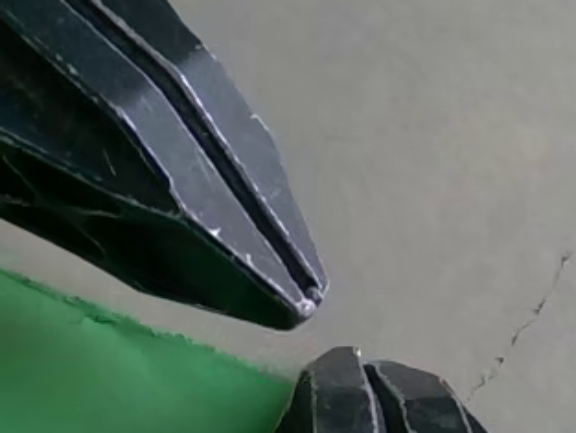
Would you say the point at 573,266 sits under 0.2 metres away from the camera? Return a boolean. true
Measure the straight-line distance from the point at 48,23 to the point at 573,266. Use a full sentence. As the crow flies, the point at 48,23 to the point at 573,266 is 0.081 metres.
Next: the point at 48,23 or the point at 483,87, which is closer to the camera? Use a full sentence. In the depth comparison of the point at 48,23 and the point at 483,87, the closer one is the point at 48,23.
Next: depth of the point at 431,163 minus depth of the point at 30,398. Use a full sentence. Seen from the camera, the point at 431,163 lies further off than the point at 30,398 by about 0.033 metres.
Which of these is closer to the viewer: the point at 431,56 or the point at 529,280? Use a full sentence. Of the point at 529,280 and the point at 431,56, the one nearer the lens is the point at 529,280.
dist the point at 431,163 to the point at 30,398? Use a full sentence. The real-world distance between the point at 431,163 and the point at 30,398 is approximately 0.074 metres.
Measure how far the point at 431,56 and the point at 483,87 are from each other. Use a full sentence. The real-world distance between the point at 431,56 and the point at 483,87 is approximately 0.013 metres.
